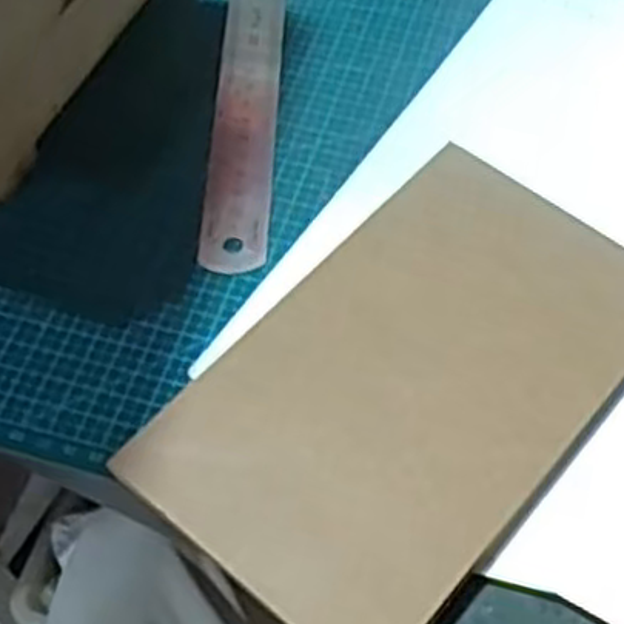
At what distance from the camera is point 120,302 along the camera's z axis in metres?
0.401

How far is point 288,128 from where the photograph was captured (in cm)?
44.6

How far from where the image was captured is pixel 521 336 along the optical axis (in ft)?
1.241

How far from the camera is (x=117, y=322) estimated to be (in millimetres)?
397

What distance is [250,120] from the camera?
448 millimetres

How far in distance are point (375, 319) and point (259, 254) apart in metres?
0.059

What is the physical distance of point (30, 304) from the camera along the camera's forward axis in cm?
40.6

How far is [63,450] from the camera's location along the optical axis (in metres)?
0.372

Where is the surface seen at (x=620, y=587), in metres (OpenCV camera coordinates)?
(0.100, 0.089, 0.338)

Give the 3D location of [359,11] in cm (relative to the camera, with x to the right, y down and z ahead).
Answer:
(2.2, -14.2, 48.7)

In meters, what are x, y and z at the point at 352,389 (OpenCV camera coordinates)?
(0.014, 0.026, 0.364)

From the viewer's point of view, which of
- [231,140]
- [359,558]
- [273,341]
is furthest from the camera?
[231,140]

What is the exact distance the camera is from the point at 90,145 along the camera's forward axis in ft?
1.448

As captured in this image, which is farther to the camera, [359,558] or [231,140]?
[231,140]

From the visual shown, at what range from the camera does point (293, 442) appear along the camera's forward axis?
352mm

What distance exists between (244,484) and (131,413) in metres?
0.057

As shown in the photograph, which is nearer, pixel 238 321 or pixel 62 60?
pixel 62 60

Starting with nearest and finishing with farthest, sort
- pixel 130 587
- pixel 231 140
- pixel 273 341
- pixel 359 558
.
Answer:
pixel 359 558
pixel 273 341
pixel 231 140
pixel 130 587

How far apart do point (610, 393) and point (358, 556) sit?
10.7 cm

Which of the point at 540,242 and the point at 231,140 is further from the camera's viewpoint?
the point at 231,140

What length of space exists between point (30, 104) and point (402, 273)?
5.71 inches

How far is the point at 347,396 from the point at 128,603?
0.883ft

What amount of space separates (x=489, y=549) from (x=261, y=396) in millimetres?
91
